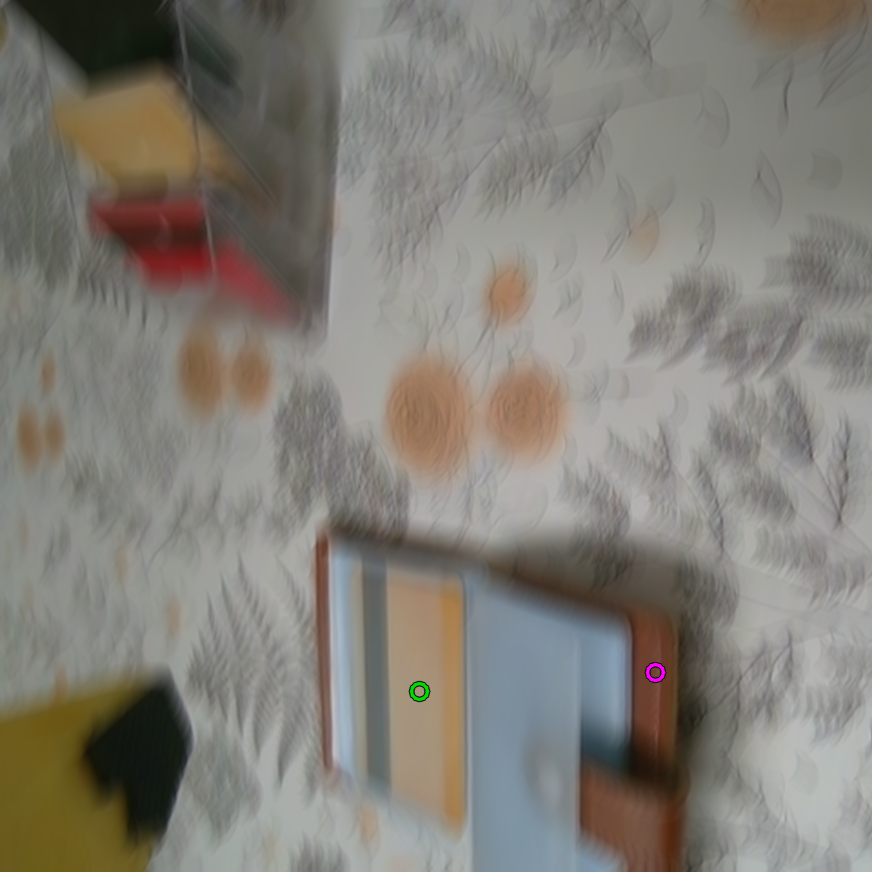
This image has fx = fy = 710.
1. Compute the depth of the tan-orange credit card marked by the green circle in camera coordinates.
0.242m
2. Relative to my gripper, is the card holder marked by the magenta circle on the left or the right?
right
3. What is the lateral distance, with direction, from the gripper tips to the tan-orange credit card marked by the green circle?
left: 0.036m
